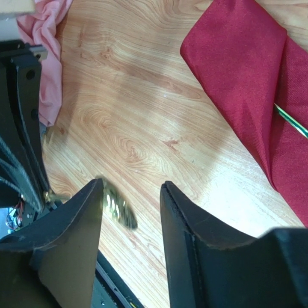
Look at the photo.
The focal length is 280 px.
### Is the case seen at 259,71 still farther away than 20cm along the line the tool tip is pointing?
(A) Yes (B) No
B

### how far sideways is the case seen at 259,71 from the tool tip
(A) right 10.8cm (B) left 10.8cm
A

